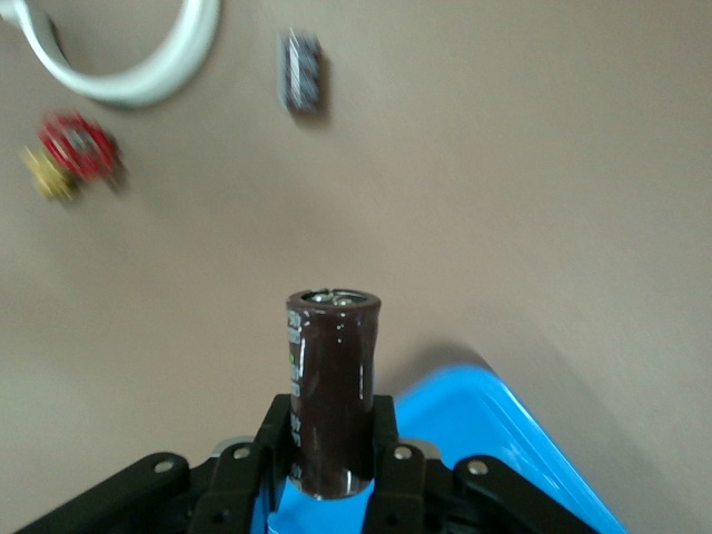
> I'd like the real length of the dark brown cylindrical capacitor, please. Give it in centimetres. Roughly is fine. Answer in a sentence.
My estimate is 6 centimetres.
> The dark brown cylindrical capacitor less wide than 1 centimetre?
no
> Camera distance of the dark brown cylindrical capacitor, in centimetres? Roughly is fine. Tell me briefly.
About 12 centimetres.
